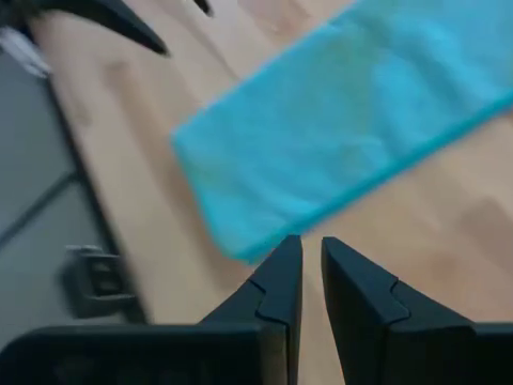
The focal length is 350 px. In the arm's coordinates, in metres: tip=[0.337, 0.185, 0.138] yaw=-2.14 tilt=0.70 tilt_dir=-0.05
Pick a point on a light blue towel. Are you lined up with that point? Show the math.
Light blue towel: pixel (413, 67)
Spot straight below the gripper: (384, 265)
Error right in the image ≈ 0.031 m
Error up in the image ≈ 0.144 m
Image right, in the arm's axes = (cos(yaw), sin(yaw)) = (cos(-2.14), sin(-2.14)) = (-0.539, -0.842)
Image up, in the arm's axes = (-sin(yaw), cos(yaw)) = (0.842, -0.539)
Move = error right × image right + error up × image up = 0.031 × (-0.539, -0.842) + 0.144 × (0.842, -0.539) = (0.105, -0.104) m
Target = tip + move = (0.337, 0.185) + (0.105, -0.104) = (0.442, 0.081) m
Length of the move = √(0.105² + (-0.104)²) = 0.148 m
Lined up (within 0.02 m)? 0.148 ≥ 0.02, so no
